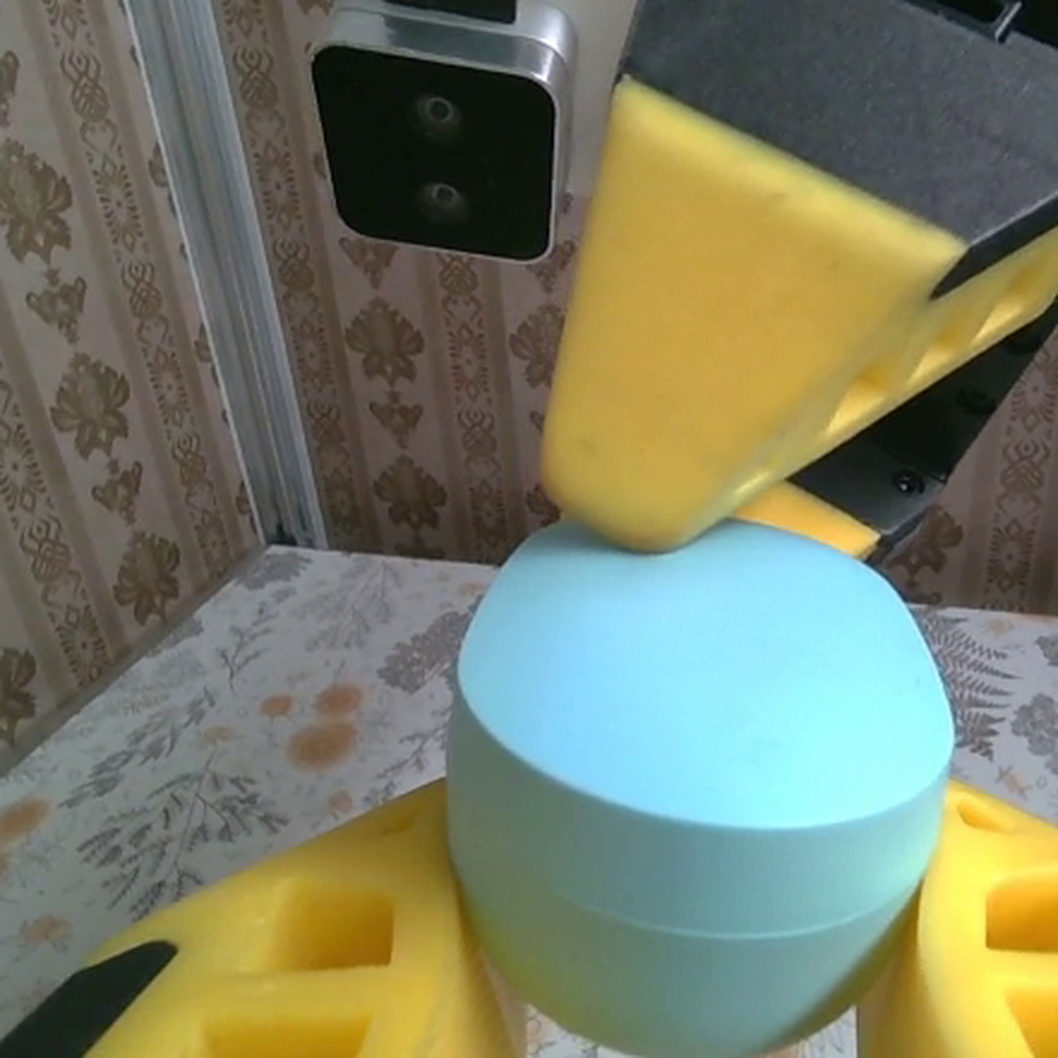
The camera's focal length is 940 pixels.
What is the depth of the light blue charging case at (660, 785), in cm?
6.5
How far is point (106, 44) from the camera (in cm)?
62.2
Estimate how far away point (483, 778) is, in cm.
6.2
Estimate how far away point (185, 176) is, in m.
0.69
